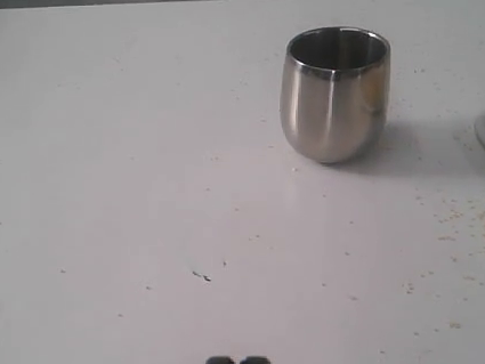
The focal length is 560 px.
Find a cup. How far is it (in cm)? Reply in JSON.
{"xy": [336, 82], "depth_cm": 35.0}
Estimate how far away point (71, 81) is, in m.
0.528
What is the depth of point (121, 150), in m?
0.434
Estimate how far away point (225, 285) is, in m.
0.322
